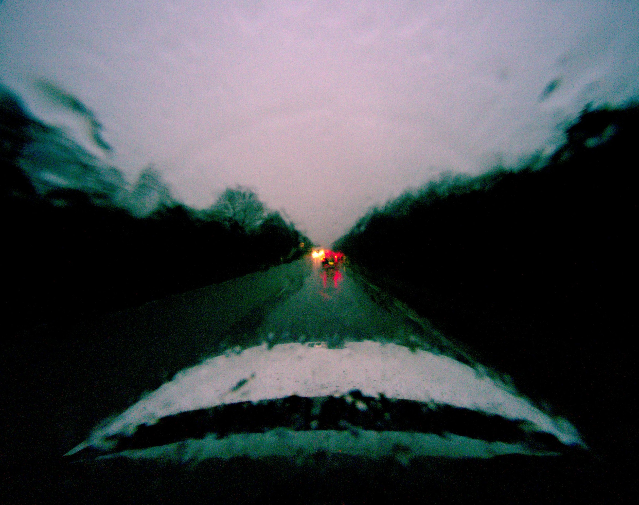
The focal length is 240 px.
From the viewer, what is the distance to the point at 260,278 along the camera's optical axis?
1426 centimetres

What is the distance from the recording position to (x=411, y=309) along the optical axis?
21.2ft

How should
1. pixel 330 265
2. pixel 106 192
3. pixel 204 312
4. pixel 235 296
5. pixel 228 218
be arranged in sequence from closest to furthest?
pixel 204 312 → pixel 235 296 → pixel 106 192 → pixel 330 265 → pixel 228 218

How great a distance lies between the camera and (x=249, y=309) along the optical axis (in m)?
6.69

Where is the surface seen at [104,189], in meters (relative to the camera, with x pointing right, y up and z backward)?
(-10.45, 2.91, -11.36)

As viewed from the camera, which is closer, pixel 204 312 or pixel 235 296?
pixel 204 312

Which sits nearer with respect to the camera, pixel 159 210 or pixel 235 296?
pixel 235 296

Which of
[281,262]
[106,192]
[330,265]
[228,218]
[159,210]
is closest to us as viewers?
[106,192]

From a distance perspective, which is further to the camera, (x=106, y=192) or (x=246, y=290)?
(x=106, y=192)

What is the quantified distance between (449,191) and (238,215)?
28217mm

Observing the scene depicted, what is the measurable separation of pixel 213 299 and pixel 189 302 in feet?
2.33

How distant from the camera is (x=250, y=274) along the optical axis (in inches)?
710

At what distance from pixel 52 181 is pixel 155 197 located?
15.2ft

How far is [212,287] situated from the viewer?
36.6 ft

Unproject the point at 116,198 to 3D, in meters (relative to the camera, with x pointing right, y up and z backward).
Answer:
(-10.48, 2.65, -12.11)

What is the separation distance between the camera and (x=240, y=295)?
9017 millimetres

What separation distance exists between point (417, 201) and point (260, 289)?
21.4 meters

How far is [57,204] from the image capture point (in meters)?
10.6

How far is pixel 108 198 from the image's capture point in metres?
11.9

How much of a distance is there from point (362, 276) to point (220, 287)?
797 cm

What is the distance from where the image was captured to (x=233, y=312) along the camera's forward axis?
6.38m

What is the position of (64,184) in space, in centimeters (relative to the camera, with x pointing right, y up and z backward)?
(-1111, 280, -1025)

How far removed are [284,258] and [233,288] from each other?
948 inches
